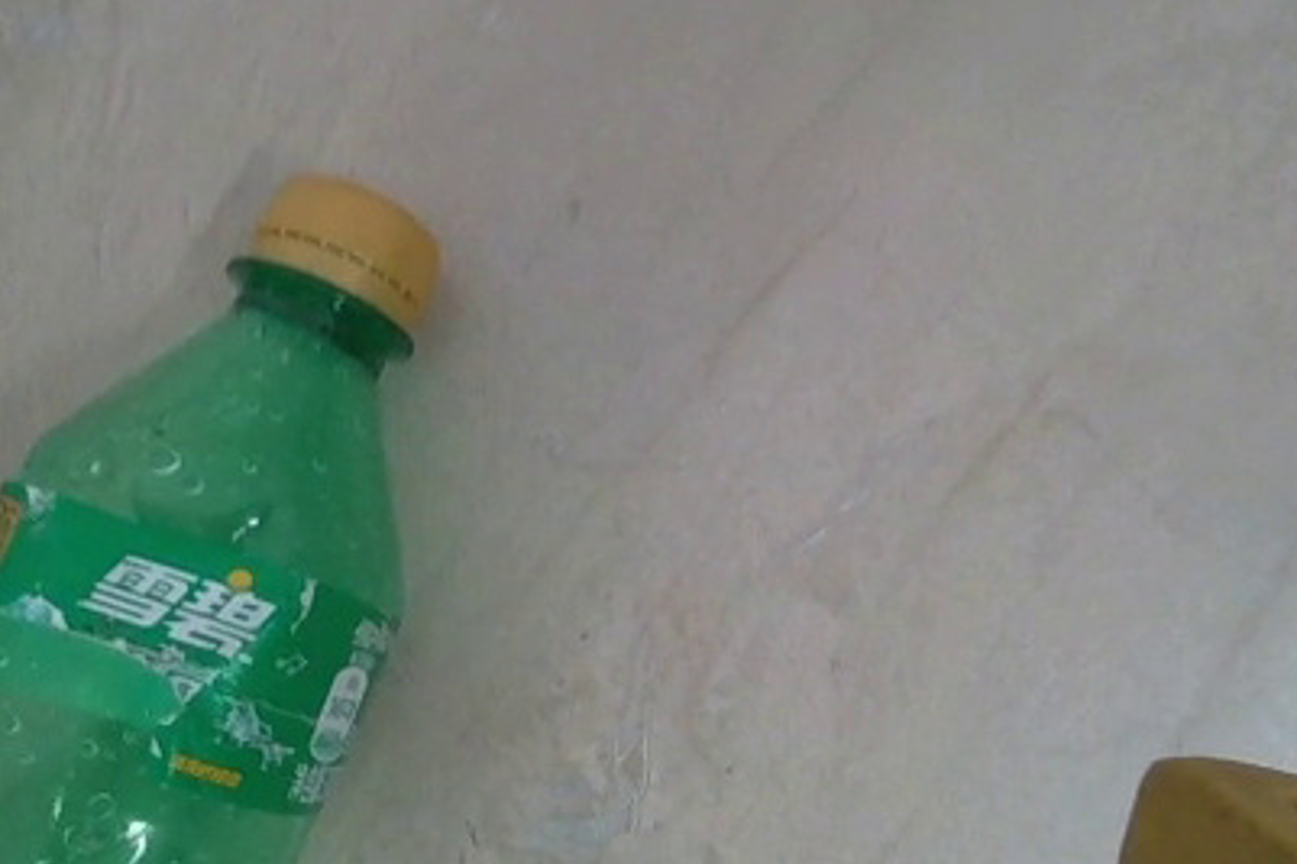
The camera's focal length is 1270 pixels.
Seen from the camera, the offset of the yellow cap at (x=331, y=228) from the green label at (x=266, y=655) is 1 centimeter right, 6 centimeters up and 3 centimeters forward.
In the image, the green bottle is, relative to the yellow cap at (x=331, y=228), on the left.
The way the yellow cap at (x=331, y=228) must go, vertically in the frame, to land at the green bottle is down.
